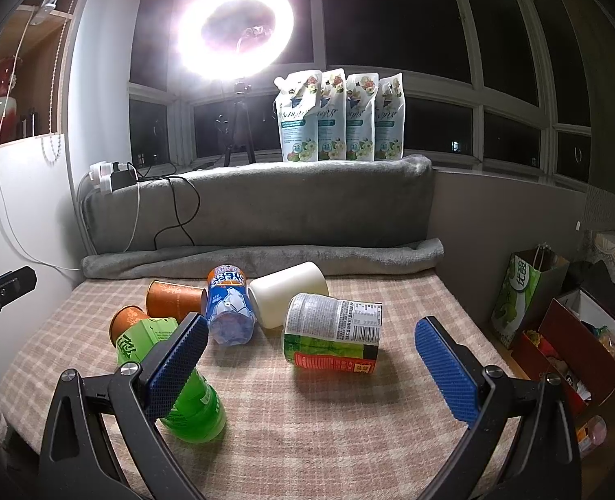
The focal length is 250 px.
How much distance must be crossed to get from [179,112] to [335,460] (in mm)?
1376

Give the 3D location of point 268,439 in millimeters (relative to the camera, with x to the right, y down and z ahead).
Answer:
(-36, 176, 182)

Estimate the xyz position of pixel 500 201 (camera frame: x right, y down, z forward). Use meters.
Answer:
(0.447, -0.110, 0.447)

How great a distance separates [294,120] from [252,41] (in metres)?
0.231

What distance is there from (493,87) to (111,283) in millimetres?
1899

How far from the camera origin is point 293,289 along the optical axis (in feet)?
1.055

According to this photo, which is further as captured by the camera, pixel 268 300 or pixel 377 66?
pixel 377 66

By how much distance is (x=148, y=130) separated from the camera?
881 mm

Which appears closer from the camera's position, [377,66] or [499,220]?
[499,220]

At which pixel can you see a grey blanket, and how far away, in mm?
(268,216), 466 mm

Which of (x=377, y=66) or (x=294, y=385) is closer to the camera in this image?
(x=294, y=385)

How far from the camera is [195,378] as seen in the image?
168mm

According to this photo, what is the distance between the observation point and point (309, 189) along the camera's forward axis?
44.6 cm

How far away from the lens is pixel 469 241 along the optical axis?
0.486 m

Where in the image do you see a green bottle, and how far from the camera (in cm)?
[198,410], 15.9 cm

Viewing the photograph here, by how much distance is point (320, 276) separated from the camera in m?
0.337

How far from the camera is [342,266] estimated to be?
443 mm

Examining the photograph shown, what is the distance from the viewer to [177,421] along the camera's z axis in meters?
0.147

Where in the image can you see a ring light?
[235,35]

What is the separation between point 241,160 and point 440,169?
44.7 cm

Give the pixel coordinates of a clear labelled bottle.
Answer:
(230, 309)
